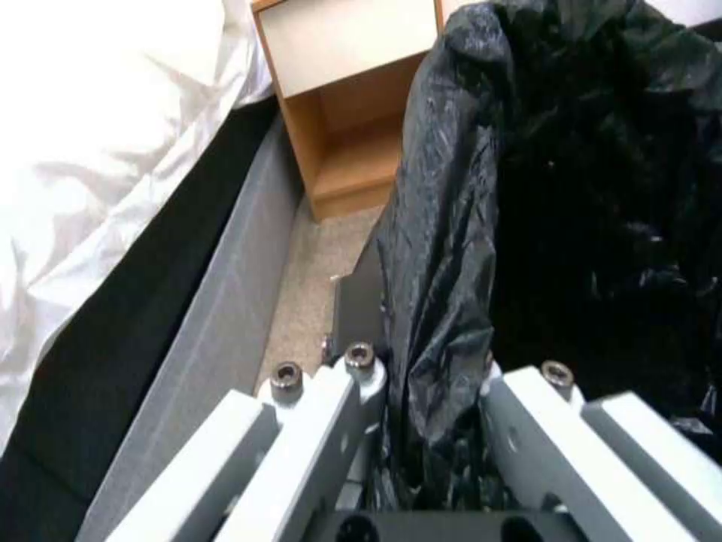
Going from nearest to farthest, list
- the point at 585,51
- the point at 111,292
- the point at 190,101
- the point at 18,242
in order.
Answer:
the point at 585,51 → the point at 18,242 → the point at 111,292 → the point at 190,101

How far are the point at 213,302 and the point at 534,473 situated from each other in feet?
2.100

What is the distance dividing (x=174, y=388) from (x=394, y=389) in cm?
53.4

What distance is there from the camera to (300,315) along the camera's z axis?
832 mm

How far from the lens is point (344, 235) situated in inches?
38.32

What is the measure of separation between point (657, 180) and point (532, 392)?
128 millimetres

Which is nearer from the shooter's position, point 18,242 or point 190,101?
point 18,242

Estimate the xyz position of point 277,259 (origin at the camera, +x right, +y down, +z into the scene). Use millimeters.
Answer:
(-201, -17, 909)

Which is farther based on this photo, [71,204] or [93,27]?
[93,27]

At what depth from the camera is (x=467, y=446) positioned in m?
0.089

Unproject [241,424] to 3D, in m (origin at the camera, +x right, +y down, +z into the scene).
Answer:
(-0.025, 0.025, 0.078)

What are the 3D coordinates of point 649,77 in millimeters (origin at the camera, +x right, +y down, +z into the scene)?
(111, -54, 138)

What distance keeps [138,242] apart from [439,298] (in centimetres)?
56.4

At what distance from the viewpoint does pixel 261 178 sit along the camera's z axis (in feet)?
2.902

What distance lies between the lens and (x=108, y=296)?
485 millimetres

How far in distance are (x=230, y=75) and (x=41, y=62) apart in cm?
33.2

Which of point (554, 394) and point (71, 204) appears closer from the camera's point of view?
point (554, 394)

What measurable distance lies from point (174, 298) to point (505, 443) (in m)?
0.618

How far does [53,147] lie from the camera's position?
37.5cm

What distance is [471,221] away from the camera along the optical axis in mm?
104

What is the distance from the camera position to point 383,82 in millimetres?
1138

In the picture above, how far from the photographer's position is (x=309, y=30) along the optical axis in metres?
0.800

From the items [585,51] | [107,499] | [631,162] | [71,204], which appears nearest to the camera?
[585,51]
